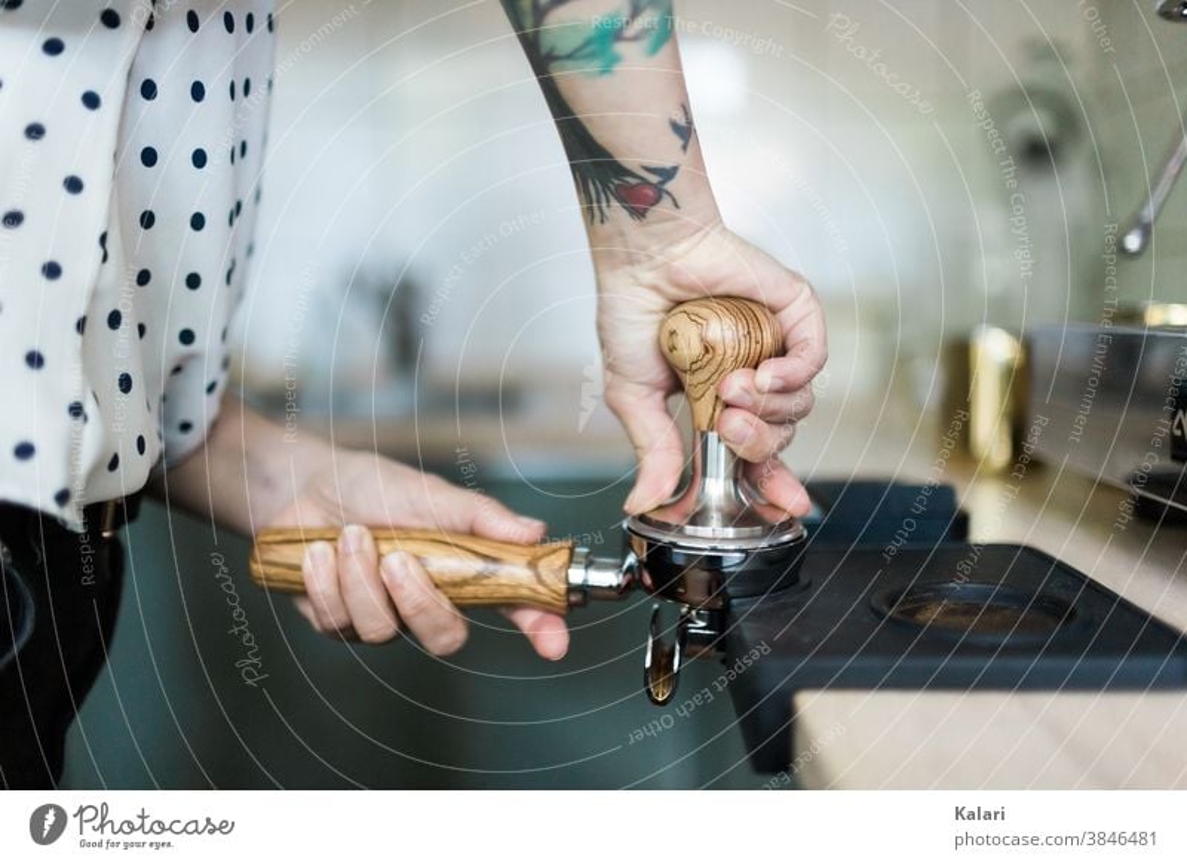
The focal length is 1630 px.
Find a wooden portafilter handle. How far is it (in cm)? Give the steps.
Pixel: (441, 561)
Edges: (251, 552), (580, 576)
Size in pixels = sqrt((580 - 251)**2 + (576 - 552)**2) = 330 px
Physical size ~ 12.0 cm
Depth = focal length * physical size / size in pixels = 1630 * 12.0 / 330 = 59.3 cm
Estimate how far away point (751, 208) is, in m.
0.820
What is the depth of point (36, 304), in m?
0.582
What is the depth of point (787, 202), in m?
0.841
